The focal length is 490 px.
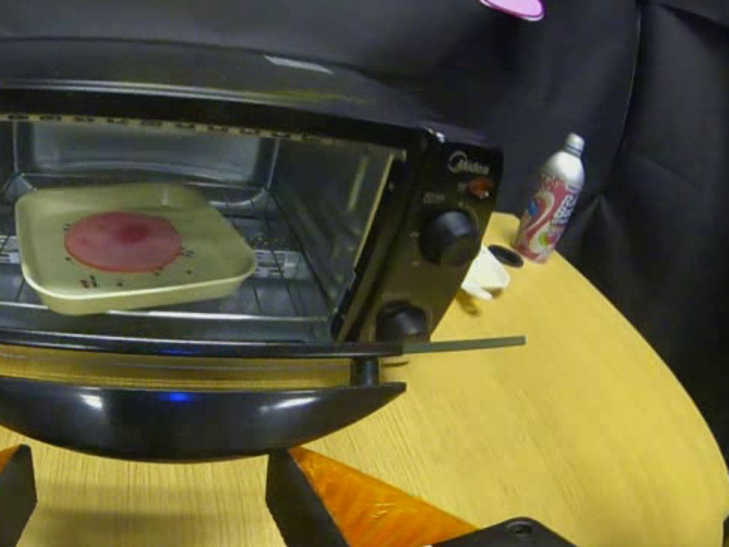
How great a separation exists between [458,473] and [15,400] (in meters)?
0.282

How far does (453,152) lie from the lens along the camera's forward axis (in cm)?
23.8

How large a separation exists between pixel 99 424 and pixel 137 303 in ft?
0.546

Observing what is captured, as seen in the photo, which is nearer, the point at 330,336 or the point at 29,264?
the point at 29,264

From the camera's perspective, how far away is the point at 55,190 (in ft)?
0.961

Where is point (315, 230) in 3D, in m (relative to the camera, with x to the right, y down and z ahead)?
(-0.034, -0.034, 0.333)

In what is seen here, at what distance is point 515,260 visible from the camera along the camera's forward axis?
604mm

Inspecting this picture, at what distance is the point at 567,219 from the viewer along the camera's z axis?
0.597 m

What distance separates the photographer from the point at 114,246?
27.3 centimetres

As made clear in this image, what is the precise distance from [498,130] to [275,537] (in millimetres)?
798

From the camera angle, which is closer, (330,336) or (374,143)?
(374,143)

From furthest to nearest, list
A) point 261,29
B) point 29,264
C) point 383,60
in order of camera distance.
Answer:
point 383,60, point 261,29, point 29,264

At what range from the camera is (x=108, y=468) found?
20.7 centimetres

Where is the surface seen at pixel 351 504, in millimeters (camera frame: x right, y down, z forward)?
(2, 69, 115)

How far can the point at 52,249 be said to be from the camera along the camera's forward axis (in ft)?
0.814

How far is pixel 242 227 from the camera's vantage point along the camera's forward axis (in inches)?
14.92

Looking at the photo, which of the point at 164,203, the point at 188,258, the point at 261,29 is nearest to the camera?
the point at 188,258

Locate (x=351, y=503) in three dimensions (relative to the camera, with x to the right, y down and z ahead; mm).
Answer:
(2, 69, 116)

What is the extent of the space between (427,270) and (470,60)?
23.84 inches

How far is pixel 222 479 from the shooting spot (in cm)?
23.1

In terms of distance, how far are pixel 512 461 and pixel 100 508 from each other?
0.275 metres

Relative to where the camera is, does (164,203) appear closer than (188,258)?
No

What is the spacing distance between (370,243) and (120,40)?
0.505m
